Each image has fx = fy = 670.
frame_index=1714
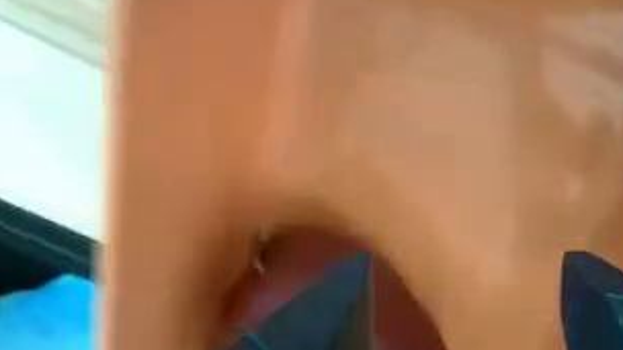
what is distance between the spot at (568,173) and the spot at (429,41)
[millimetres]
roughly 62 mm
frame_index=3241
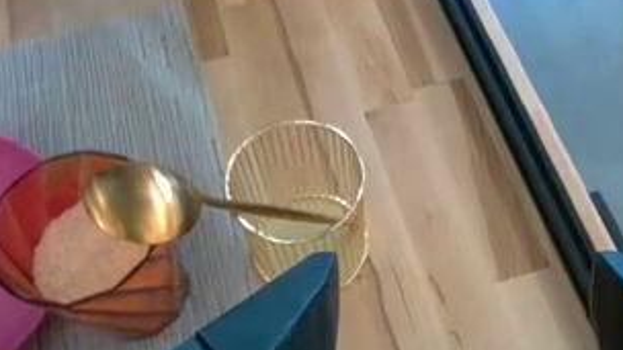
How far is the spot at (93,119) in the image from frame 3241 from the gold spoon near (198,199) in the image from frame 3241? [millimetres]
roughly 225 mm
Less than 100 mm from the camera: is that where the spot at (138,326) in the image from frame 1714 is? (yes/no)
no
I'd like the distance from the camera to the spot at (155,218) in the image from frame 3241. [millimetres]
roughly 327 mm
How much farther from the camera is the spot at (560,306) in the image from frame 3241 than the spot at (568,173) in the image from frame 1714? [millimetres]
236 mm
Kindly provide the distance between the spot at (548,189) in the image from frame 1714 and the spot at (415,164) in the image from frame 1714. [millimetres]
roughly 45 mm
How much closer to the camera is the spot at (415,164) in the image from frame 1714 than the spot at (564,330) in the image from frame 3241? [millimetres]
213 mm
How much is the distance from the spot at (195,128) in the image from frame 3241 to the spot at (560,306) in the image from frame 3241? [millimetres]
roughly 303 mm
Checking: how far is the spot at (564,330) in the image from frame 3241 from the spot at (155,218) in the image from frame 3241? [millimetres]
roughly 280 mm
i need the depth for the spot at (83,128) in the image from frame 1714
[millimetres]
roughly 273 mm
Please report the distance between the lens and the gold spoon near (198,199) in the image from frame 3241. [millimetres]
roughly 352 mm
